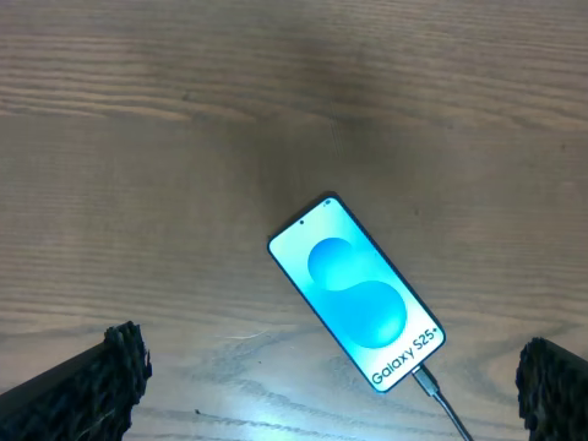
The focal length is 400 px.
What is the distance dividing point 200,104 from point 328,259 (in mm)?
184

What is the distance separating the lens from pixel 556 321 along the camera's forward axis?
0.323 meters

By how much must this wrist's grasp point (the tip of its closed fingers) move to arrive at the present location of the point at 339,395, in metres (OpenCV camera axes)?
(0.030, 0.110, 0.229)

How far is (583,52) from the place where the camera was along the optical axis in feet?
1.200

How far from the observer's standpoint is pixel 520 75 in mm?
365

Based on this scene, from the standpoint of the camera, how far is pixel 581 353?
1.040 feet

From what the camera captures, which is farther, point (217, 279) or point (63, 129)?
point (63, 129)

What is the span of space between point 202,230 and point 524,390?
0.296m

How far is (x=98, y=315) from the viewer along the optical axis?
0.345 meters

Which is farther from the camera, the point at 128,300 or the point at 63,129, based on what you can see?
the point at 63,129

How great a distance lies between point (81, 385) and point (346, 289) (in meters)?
0.264

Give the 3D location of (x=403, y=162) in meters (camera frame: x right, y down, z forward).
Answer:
(0.100, -0.053, 0.355)

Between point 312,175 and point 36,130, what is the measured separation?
0.824 ft

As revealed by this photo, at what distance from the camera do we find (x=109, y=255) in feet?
1.160

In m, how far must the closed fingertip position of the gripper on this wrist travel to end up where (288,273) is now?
0.241

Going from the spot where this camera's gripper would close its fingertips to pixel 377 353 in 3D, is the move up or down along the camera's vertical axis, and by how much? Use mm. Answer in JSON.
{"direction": "down", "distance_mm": 75}

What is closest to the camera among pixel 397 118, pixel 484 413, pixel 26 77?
pixel 484 413

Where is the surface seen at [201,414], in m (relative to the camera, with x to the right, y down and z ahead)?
(-0.073, 0.156, 0.327)

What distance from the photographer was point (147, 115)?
1.229 feet

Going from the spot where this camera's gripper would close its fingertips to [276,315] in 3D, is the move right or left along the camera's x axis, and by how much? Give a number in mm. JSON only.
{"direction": "left", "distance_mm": 22}

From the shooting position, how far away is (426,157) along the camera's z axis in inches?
13.96

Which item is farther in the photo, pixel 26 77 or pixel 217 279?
pixel 26 77

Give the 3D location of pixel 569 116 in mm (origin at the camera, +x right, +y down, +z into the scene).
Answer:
(263, -99, 354)

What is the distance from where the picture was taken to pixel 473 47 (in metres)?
0.372

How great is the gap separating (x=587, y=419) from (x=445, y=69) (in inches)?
14.30

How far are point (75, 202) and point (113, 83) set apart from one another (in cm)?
11.4

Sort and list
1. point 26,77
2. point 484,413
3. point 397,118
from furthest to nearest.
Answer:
point 26,77, point 397,118, point 484,413
